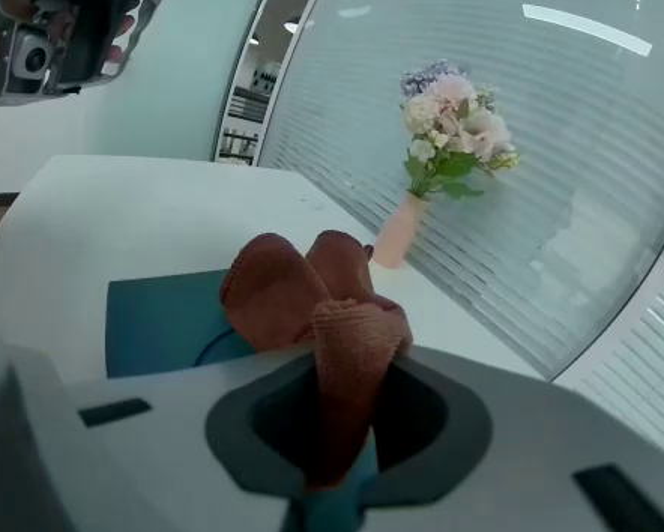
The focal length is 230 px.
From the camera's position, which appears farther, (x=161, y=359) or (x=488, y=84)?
(x=488, y=84)

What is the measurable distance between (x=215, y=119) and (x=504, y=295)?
185.1 cm

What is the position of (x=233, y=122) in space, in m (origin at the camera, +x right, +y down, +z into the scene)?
(-1.040, -1.408, 1.934)

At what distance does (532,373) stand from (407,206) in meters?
0.342

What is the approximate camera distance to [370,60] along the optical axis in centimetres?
40.9

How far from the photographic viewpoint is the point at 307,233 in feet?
1.269

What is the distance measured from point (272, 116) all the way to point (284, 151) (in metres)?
0.189

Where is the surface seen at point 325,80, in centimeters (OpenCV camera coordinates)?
(-3.2, -53.8, 52.9)

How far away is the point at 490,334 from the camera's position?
321 millimetres

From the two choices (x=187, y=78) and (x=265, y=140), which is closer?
(x=265, y=140)

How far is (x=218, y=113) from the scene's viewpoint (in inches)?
51.37

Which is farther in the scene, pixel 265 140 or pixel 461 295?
pixel 265 140

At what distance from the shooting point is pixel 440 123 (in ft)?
0.644

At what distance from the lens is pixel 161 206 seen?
11.77 inches

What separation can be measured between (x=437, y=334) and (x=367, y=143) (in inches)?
16.78

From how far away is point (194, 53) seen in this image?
94.9 centimetres

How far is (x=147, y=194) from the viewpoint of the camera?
305 millimetres

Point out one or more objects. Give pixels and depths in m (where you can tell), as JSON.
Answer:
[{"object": "box", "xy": [158, 320], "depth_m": 0.116}, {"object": "cloth", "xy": [316, 323]}]
